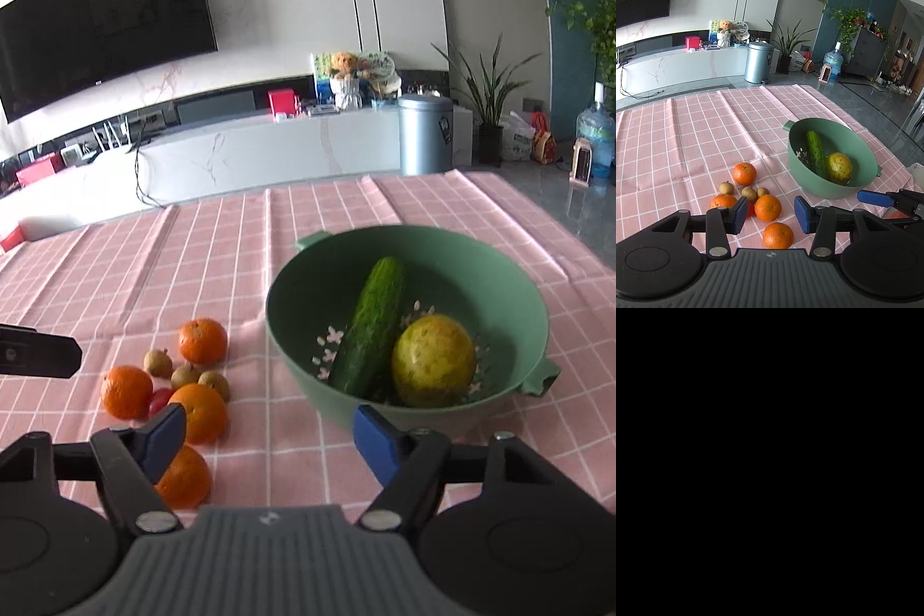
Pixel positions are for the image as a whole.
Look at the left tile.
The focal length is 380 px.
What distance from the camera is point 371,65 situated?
1.64 metres

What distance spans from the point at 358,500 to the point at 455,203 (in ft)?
1.54

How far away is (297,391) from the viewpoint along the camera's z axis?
29.9cm

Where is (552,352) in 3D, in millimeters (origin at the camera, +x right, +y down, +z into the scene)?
(226, 38, 298)

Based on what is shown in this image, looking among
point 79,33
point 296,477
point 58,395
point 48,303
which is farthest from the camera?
point 79,33

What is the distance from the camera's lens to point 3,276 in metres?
0.54

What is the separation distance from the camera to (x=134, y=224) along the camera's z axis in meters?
0.60

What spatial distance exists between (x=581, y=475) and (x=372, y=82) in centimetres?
193.9

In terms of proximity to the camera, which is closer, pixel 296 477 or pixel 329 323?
pixel 296 477

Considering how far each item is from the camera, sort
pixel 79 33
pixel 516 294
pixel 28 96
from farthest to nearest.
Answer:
1. pixel 28 96
2. pixel 79 33
3. pixel 516 294

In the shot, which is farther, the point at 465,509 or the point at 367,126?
the point at 367,126

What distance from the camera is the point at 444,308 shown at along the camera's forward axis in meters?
0.34

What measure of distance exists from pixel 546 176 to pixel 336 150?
1190 mm

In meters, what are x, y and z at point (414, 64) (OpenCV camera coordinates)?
(0.594, -1.291, 1.686)

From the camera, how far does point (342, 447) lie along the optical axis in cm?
25.7

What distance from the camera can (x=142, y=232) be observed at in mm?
570

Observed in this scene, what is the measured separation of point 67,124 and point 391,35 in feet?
5.88

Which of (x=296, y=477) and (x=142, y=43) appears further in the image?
(x=142, y=43)

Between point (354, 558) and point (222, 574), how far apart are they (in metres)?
0.02

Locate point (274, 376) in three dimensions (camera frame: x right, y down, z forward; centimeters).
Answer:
(-2.7, 5.7, 31.2)

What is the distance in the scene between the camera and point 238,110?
179.9 cm

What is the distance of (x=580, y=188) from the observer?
1.62 m

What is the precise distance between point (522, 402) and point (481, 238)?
26.0 cm
